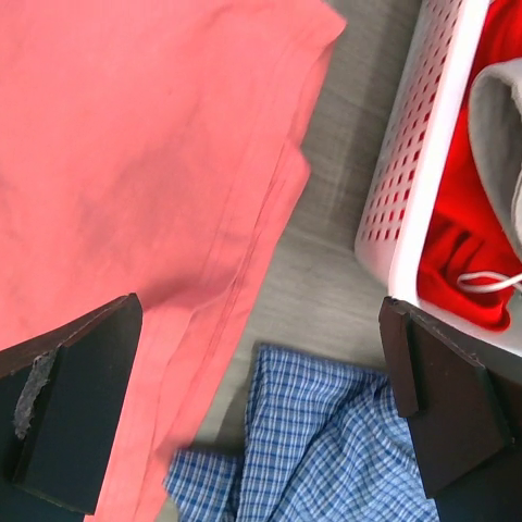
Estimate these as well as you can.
Query: If the gripper is at the image centre, which way, left or right, must it move in the image to get away from the basket located at (435,119)?
Result: left
Query: Would the centre of the photo get closer to the basket located at (435,119) if the basket located at (435,119) were nudged slightly leftward?
Result: yes
